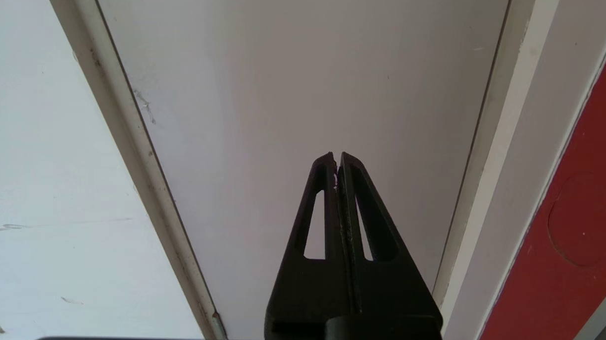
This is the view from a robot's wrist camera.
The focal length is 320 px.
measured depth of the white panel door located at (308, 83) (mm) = 484
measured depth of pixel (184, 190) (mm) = 585
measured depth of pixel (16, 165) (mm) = 517
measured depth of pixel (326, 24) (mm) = 440
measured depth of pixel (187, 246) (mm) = 665
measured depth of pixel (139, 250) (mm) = 625
